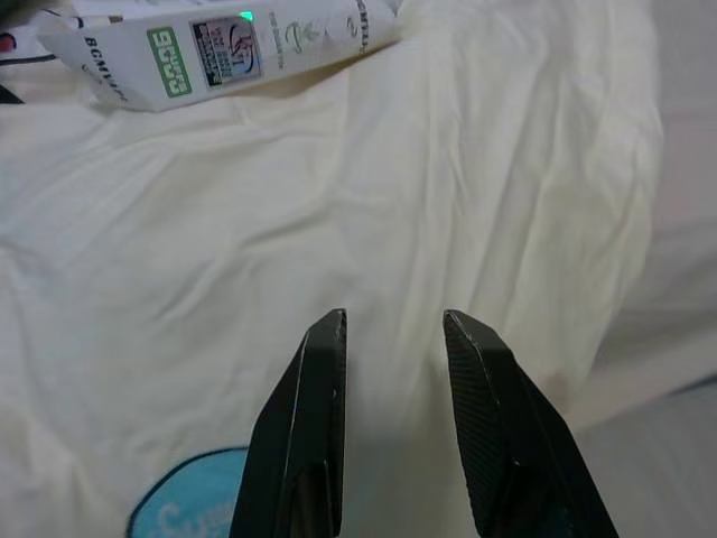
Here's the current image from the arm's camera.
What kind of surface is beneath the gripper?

A wrinkled, off-white cloth

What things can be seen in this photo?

Black gripper jaws, a white printed package, pale cloth with a blue printed patch

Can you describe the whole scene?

Two dark gripper jaws reach in from the bottom over a wrinkled, off-white cloth. A white package with printed labels, one of them green, lies at the top left, and part of a blue printed shape with white lettering shows at the bottom left. The space between the jaws is empty apart from the cloth behind them.

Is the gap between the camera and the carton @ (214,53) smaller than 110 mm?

No.

